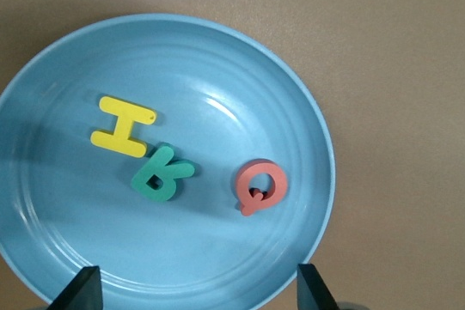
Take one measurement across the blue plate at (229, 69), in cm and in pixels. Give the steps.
Physical size ≈ 19.4 cm
Edges: (1, 96), (313, 252)
Apparent size = sqrt((313 - 1)^2 + (252 - 96)^2) = 349 px
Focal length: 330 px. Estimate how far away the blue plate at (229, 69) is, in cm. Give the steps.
Depth = focal length * physical size / apparent size = 330 * 19.4 / 349 = 18.3 cm
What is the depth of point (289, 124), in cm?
19.7
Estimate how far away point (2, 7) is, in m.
0.17
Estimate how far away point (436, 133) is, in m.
0.22
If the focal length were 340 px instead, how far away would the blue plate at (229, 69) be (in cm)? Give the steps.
Depth = focal length * physical size / apparent size = 340 * 19.4 / 349 = 18.9 cm
